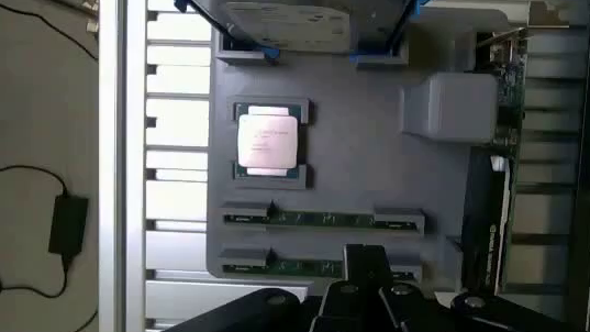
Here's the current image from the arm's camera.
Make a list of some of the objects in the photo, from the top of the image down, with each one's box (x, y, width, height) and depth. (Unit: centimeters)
1. gray plastic tray: [207, 12, 265, 278], 32.1 cm
2. silver CPU processor: [237, 113, 61, 63], 30.9 cm
3. black power adapter: [48, 192, 40, 80], 135.5 cm
4. green RAM stick: [224, 209, 192, 22], 31.7 cm

